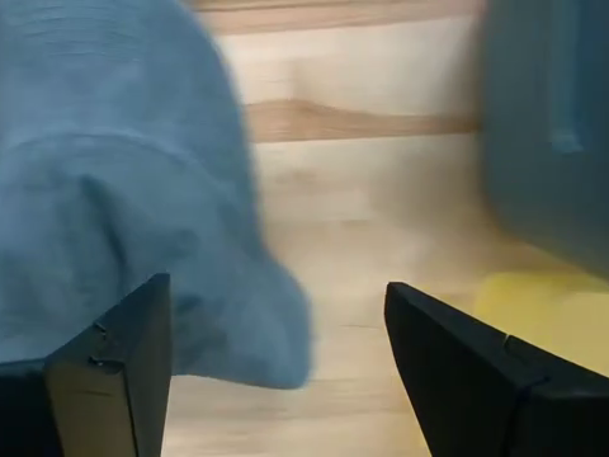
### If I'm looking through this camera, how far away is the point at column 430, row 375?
Approximately 3.5in.

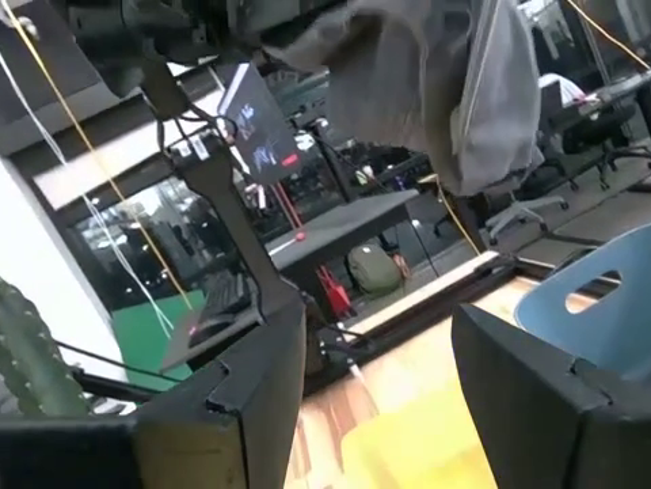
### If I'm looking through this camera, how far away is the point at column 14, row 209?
Approximately 124.6in.

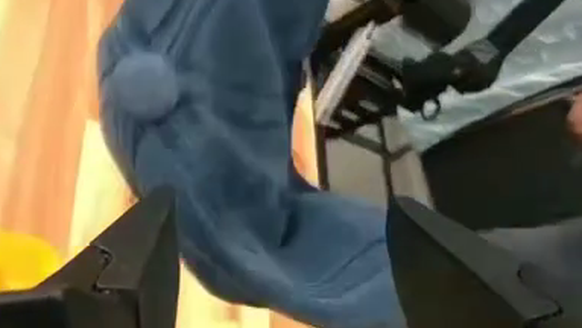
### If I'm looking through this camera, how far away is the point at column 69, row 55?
Approximately 16.7in.

